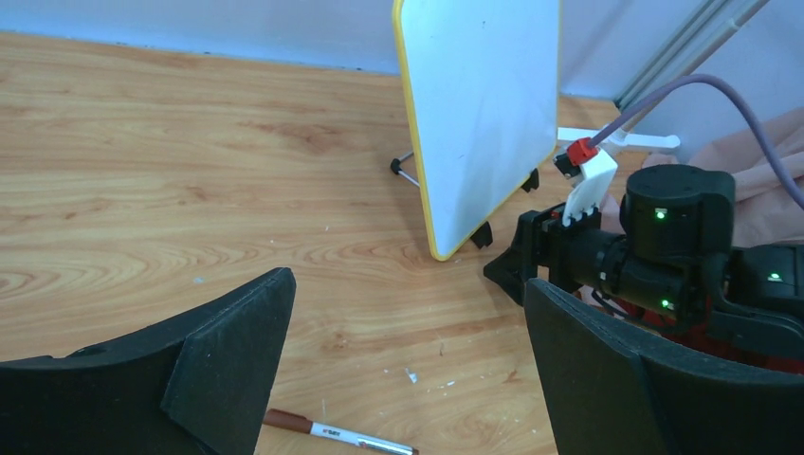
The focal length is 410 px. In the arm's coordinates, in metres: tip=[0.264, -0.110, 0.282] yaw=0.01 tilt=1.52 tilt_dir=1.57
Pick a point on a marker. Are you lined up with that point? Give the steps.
Marker: at (280, 419)
Spot straight below the gripper: (315, 428)
Offset right in the picture ≈ -0.031 m
Offset up in the picture ≈ 0.004 m
Picture right, in the arm's axes = (cos(yaw), sin(yaw)) = (cos(0.01), sin(0.01)) = (1.000, 0.010)
Picture up, in the arm's axes = (-sin(yaw), cos(yaw)) = (-0.010, 1.000)
Move = offset right × picture right + offset up × picture up = -0.031 × (1.000, 0.010) + 0.004 × (-0.010, 1.000) = (-0.031, 0.004) m
New position = tip + move = (0.264, -0.110) + (-0.031, 0.004) = (0.233, -0.106) m
Distance to move = √((-0.031)² + 0.004²) = 0.031 m
Lined up (within 0.02 m)? 0.031 ≥ 0.02, so no
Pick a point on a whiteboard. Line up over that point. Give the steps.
Whiteboard: at (476, 45)
Spot straight below the gripper: (315, 428)
Offset right in the picture ≈ 0.086 m
Offset up in the picture ≈ 0.334 m
Picture right, in the arm's axes = (cos(yaw), sin(yaw)) = (cos(0.01), sin(0.01)) = (1.000, 0.010)
Picture up, in the arm's axes = (-sin(yaw), cos(yaw)) = (-0.010, 1.000)
Move = offset right × picture right + offset up × picture up = 0.086 × (1.000, 0.010) + 0.334 × (-0.010, 1.000) = (0.083, 0.335) m
New position = tip + move = (0.264, -0.110) + (0.083, 0.335) = (0.347, 0.225) m
Distance to move = √(0.083² + 0.335²) = 0.345 m
Lined up already (within 0.02 m)? 0.345 ≥ 0.02, so no
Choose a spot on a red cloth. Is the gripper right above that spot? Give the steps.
Red cloth: at (724, 348)
Spot straight below the gripper: (315, 428)
Offset right in the picture ≈ 0.293 m
Offset up in the picture ≈ 0.050 m
Picture right, in the arm's axes = (cos(yaw), sin(yaw)) = (cos(0.01), sin(0.01)) = (1.000, 0.010)
Picture up, in the arm's axes = (-sin(yaw), cos(yaw)) = (-0.010, 1.000)
Move = offset right × picture right + offset up × picture up = 0.293 × (1.000, 0.010) + 0.050 × (-0.010, 1.000) = (0.292, 0.053) m
New position = tip + move = (0.264, -0.110) + (0.292, 0.053) = (0.556, -0.057) m
Distance to move = √(0.292² + 0.053²) = 0.297 m
Lined up (within 0.02 m)? 0.297 ≥ 0.02, so no
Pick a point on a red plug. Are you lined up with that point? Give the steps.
Red plug: at (581, 152)
Spot straight below the gripper: (315, 428)
Offset right in the picture ≈ 0.172 m
Offset up in the picture ≈ 0.196 m
Picture right, in the arm's axes = (cos(yaw), sin(yaw)) = (cos(0.01), sin(0.01)) = (1.000, 0.010)
Picture up, in the arm's axes = (-sin(yaw), cos(yaw)) = (-0.010, 1.000)
Move = offset right × picture right + offset up × picture up = 0.172 × (1.000, 0.010) + 0.196 × (-0.010, 1.000) = (0.170, 0.198) m
New position = tip + move = (0.264, -0.110) + (0.170, 0.198) = (0.434, 0.088) m
Distance to move = √(0.170² + 0.198²) = 0.261 m
Lined up (within 0.02 m)? 0.261 ≥ 0.02, so no
